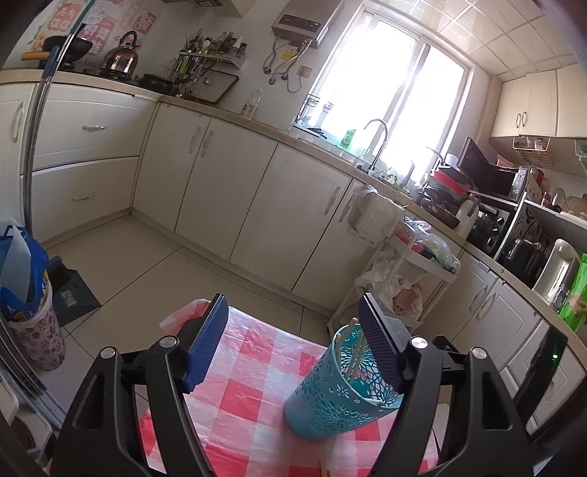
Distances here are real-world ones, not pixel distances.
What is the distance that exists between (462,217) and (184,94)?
77.54 inches

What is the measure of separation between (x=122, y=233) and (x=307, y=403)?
4.194 feet

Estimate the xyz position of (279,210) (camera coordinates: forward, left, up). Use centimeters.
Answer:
(106.1, 5.9, 13.5)

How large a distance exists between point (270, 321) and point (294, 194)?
0.615m

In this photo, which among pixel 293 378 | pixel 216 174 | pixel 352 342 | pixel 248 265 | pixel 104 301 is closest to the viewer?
pixel 352 342

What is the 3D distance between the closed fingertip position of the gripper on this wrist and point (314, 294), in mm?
1097

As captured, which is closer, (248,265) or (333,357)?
(333,357)

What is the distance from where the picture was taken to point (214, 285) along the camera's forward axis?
1.075 metres

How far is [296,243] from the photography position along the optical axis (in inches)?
43.49

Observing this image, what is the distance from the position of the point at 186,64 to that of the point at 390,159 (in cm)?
167.5

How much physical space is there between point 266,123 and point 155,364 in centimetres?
158.7

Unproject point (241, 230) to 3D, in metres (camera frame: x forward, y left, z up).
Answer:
(1.122, 0.255, 0.039)

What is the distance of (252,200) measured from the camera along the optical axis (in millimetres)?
1062

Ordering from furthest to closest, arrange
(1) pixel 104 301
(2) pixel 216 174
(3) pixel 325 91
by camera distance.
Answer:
(3) pixel 325 91 → (2) pixel 216 174 → (1) pixel 104 301

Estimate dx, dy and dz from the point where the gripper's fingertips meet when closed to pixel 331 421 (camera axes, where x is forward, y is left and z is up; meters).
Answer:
(0.062, -0.045, -0.173)

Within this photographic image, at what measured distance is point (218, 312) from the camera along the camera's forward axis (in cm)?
10.5

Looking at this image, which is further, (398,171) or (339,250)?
(398,171)

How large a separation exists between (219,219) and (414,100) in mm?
1641

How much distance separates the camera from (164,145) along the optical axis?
3.313 feet

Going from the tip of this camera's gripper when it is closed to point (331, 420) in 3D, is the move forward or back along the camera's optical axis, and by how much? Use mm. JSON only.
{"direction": "forward", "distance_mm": 62}

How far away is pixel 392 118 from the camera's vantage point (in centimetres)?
138.5

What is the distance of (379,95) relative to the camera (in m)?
1.344

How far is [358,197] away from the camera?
951 millimetres

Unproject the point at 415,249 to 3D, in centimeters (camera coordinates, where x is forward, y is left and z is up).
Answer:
(78.5, -48.2, -4.2)

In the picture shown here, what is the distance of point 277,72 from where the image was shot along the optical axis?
1.274 metres

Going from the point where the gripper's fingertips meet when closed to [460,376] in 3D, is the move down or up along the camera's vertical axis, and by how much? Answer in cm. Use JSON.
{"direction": "down", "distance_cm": 2.1}

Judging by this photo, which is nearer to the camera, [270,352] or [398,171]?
[270,352]
